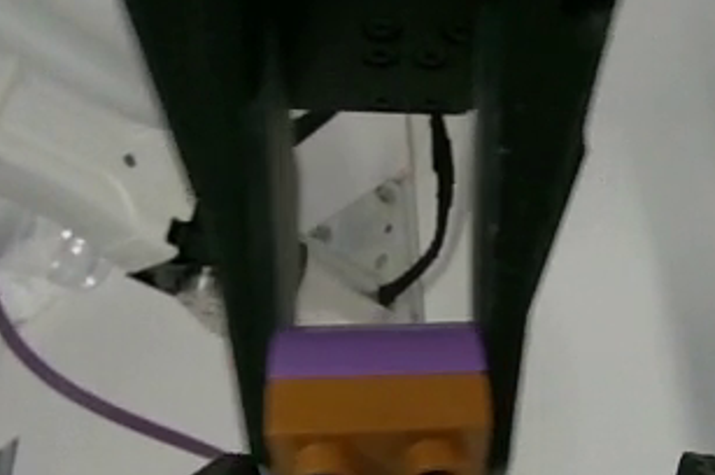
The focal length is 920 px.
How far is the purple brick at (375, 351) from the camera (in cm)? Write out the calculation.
Physical size ≈ 3.2 cm
Edges: (270, 353), (482, 349)
Size in the image = √((482 - 270)² + (353 - 349)²) = 212 px
Distance = focal length · physical size / size in the image = 920 · 3.2 / 212 = 13.9 cm
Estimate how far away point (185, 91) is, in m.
0.132
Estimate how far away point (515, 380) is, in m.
0.154
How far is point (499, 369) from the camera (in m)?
0.152
